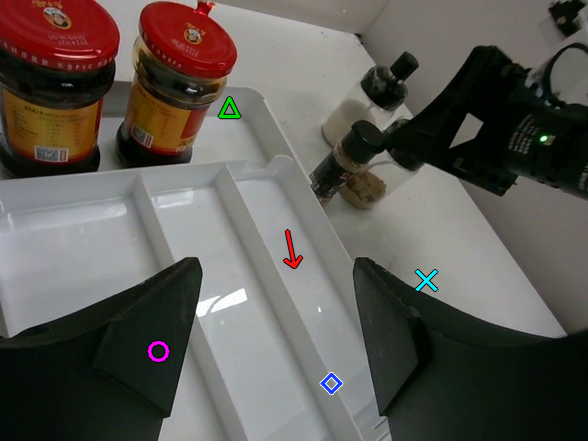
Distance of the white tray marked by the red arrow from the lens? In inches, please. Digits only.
14.0
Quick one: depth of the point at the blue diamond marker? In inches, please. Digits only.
11.1
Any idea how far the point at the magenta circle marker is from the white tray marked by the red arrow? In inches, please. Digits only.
10.1
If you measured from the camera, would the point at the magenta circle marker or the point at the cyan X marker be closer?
point at the magenta circle marker
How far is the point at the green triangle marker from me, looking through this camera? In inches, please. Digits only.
16.2
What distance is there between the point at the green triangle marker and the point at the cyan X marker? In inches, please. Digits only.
12.7
